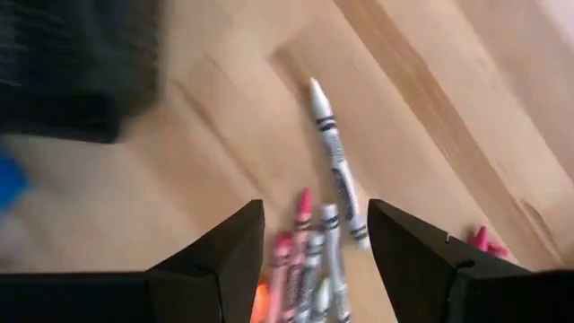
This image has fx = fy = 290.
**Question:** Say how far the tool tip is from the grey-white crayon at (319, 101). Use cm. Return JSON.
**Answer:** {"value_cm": 6.2}

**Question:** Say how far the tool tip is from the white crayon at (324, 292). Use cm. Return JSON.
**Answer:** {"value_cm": 8.3}

